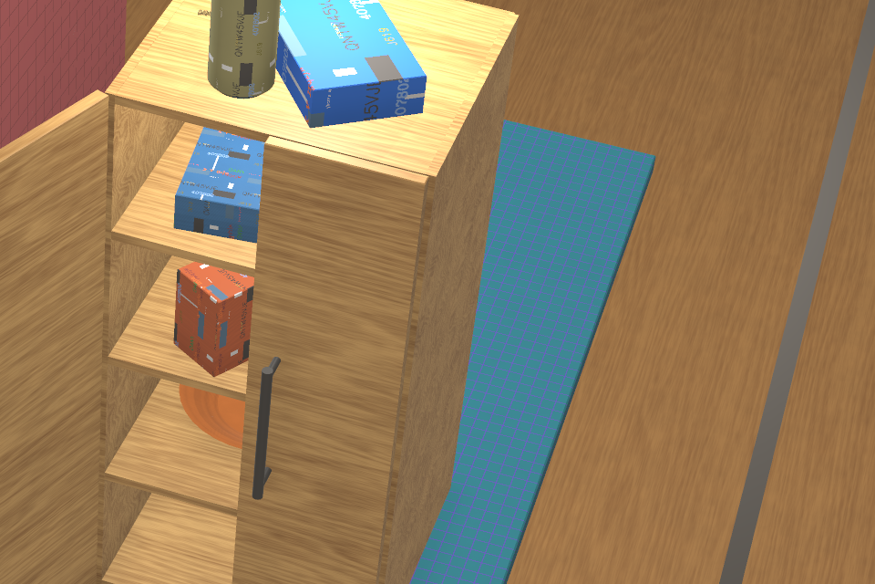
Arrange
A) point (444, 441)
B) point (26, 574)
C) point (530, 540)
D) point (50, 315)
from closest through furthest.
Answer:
point (50, 315) → point (26, 574) → point (444, 441) → point (530, 540)

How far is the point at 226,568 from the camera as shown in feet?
9.03

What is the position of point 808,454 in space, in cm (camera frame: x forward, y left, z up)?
(420.8, -62.4, -27.3)

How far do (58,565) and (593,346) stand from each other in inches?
73.76

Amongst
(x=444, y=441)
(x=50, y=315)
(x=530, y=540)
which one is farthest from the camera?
(x=530, y=540)

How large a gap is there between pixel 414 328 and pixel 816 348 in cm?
216.2

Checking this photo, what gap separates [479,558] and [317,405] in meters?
0.44

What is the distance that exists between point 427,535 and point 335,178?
658 mm

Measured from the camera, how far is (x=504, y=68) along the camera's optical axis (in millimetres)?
2505

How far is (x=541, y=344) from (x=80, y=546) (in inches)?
28.49

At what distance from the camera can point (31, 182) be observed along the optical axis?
228.3cm

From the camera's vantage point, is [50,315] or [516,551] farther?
[516,551]

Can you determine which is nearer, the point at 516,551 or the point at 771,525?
the point at 516,551

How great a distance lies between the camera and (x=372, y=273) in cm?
234.5

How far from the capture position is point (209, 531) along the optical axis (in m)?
2.80

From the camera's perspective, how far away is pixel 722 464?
4166 millimetres

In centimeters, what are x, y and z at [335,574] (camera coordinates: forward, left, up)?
(259.2, 10.5, -29.2)

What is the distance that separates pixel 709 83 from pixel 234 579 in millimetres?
2649

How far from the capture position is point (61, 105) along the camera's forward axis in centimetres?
339.9

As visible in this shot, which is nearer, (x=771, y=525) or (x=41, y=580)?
(x=41, y=580)

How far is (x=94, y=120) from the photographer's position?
7.628ft

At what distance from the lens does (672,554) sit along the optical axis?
3.99 metres

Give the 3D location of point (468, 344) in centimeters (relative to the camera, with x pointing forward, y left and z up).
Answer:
(274.8, -3.4, -5.8)
